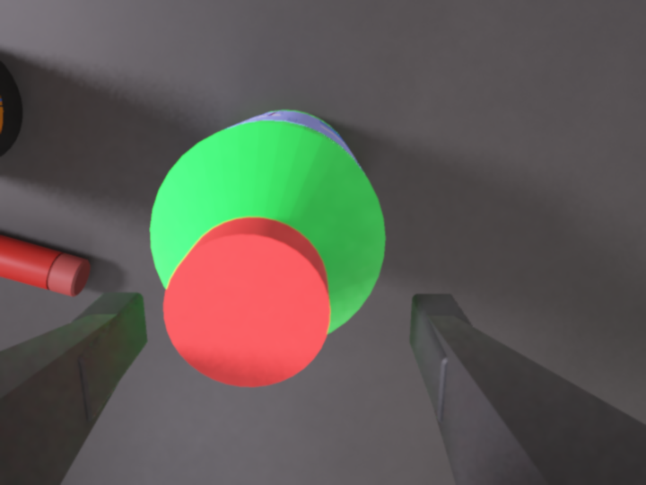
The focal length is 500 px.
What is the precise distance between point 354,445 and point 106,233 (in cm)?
17.0

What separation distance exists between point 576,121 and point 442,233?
0.077m

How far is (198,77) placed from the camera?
0.716ft

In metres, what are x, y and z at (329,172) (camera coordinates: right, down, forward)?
(0.002, -0.017, 0.120)

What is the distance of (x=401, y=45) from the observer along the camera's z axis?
0.216 metres

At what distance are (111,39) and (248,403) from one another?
18.6 centimetres

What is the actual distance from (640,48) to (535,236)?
0.301 ft

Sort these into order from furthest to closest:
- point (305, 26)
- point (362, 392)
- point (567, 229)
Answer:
point (362, 392) → point (567, 229) → point (305, 26)

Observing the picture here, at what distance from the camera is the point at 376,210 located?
0.129 meters

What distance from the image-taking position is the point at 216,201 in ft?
0.357

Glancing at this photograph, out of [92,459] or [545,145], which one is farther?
[92,459]

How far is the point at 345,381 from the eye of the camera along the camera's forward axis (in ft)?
0.860

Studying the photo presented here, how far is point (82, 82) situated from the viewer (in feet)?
0.714

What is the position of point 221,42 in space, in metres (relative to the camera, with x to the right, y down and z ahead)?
(-0.044, -0.085, 0.214)

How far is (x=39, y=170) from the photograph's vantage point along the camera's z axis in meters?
0.228

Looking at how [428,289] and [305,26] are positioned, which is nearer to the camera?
[305,26]

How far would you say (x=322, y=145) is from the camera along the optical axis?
12.4cm
